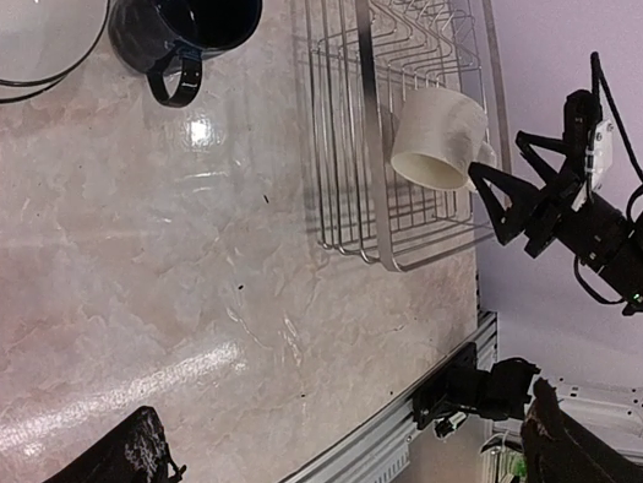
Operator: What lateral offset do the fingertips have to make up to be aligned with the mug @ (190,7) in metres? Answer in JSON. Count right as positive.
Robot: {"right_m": -0.12}
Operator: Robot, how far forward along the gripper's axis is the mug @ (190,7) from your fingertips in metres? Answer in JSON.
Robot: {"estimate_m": 0.30}
